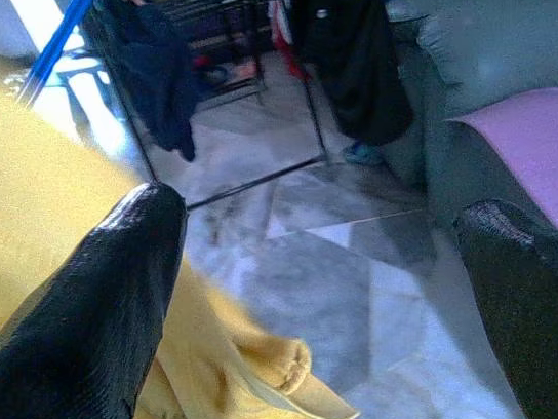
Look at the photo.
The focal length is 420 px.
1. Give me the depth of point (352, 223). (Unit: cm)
117.7 cm
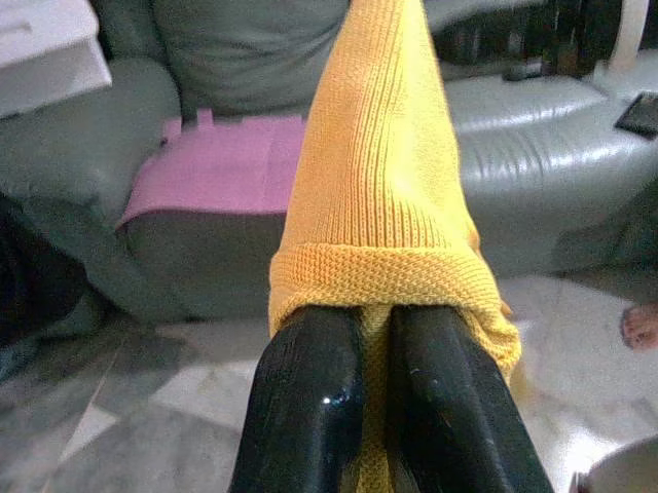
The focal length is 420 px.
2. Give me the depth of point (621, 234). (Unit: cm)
98.3 cm
